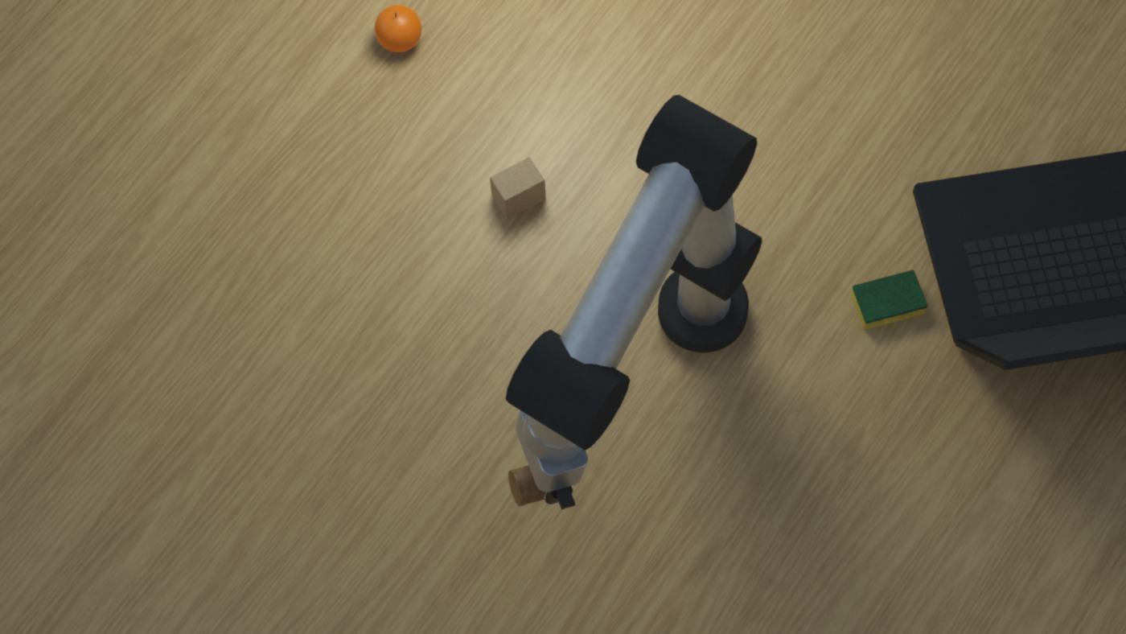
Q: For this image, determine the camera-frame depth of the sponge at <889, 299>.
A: approx. 8.4 ft
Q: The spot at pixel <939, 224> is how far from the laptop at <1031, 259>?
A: approx. 0.4 ft
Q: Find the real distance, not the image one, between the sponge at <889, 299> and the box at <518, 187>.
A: approx. 1.7 ft
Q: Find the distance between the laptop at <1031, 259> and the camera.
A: approx. 8.5 ft
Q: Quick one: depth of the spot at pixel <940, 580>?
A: approx. 8.0 ft
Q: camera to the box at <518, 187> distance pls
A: approx. 8.6 ft
